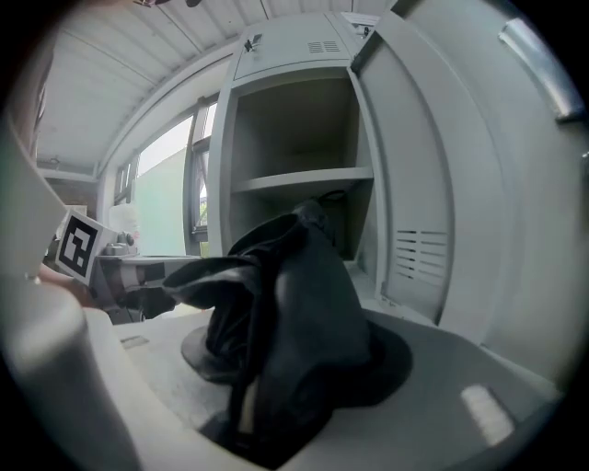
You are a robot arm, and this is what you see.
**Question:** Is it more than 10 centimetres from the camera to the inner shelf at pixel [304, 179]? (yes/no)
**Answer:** Yes

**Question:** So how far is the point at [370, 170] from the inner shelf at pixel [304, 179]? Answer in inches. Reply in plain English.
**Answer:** The point at [370, 170] and the inner shelf at pixel [304, 179] sit about 4.9 inches from each other.

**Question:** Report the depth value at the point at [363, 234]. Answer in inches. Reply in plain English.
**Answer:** The point at [363, 234] appears at a camera distance of 12.2 inches.

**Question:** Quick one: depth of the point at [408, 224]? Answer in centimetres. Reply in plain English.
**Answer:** The point at [408, 224] has a depth from the camera of 14.4 centimetres.

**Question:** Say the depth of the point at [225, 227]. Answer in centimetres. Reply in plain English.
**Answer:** The point at [225, 227] lies at roughly 22.4 centimetres from the camera.

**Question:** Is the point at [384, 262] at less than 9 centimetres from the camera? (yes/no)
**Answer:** No

